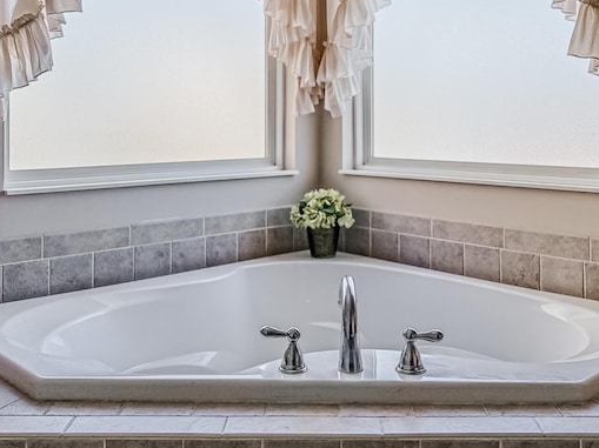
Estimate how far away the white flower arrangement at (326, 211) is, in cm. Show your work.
Edges: (289, 212), (352, 211)
Actual span ≈ 26.6 cm
Span in the image = √((352 - 289)² + (212 - 211)²) = 63 px
Focal length ≈ 710 px
Distance = focal length · actual span / span in the image = 710 · 26.6 / 63 = 299.8 cm
